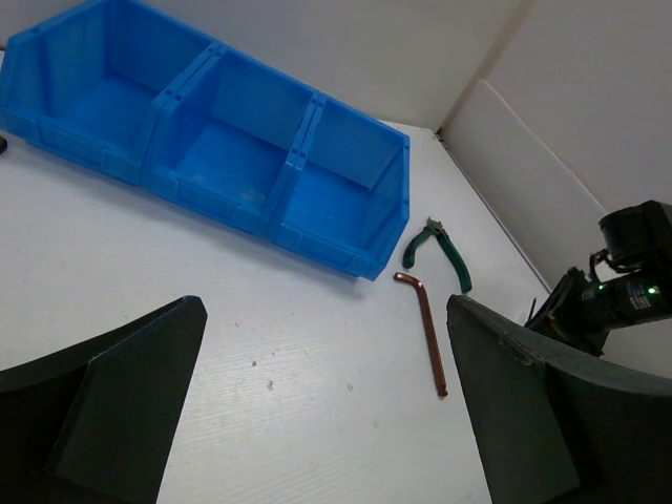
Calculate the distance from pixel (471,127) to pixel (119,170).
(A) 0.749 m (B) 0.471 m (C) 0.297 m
(A) 0.749 m
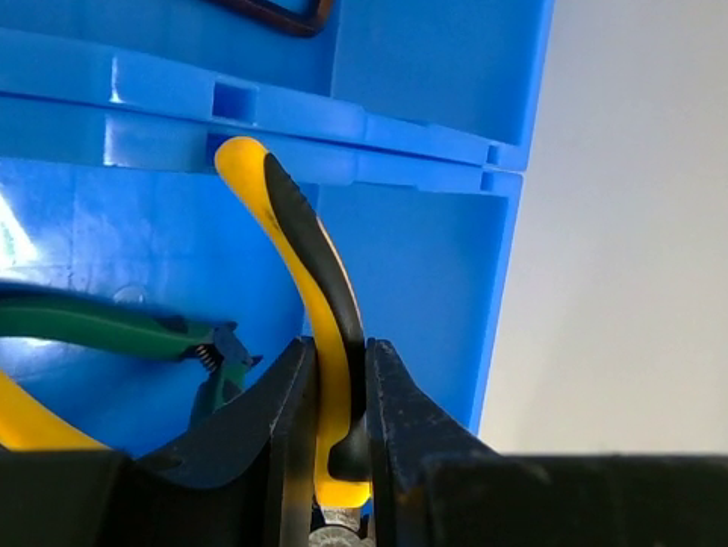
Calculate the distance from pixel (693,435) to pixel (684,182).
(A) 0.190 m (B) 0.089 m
(A) 0.190 m
